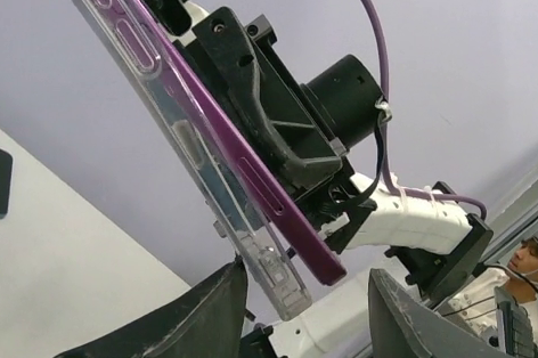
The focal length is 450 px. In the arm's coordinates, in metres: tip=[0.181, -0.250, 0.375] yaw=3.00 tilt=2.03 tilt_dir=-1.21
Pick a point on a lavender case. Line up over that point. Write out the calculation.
Lavender case: at (239, 189)
Going straight down, the gripper lands: below the image
Offset right in the image ≈ -0.034 m
Offset up in the image ≈ -0.015 m, ignoring height (the point only appears above the landing spot because of the viewpoint)
Image right, in the arm's axes = (cos(yaw), sin(yaw)) = (cos(3.00), sin(3.00)) = (-0.990, 0.141)
Image up, in the arm's axes = (-sin(yaw), cos(yaw)) = (-0.141, -0.990)
Move = offset right * image right + offset up * image up = -0.034 * (-0.990, 0.141) + (-0.015) * (-0.141, -0.990) = (0.036, 0.010) m
Goal = tip + move = (0.181, -0.250) + (0.036, 0.010) = (0.217, -0.240) m
Length of the move = sqrt(0.036^2 + 0.010^2) = 0.037 m
Lined up to begin with (within 0.02 m)? 0.037 >= 0.02, so no
